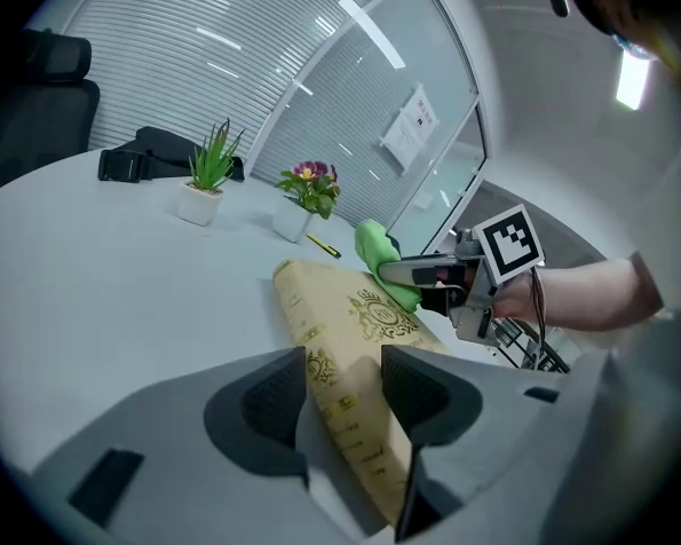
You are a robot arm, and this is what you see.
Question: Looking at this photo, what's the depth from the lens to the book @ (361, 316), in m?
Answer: 0.15

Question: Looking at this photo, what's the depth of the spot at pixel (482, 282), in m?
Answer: 0.15

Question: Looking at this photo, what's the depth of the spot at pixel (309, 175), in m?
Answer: 0.26

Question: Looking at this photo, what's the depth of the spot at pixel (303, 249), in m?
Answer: 0.32

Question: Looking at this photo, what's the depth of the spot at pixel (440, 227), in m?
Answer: 1.88

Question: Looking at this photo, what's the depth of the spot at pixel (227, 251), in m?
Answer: 0.18

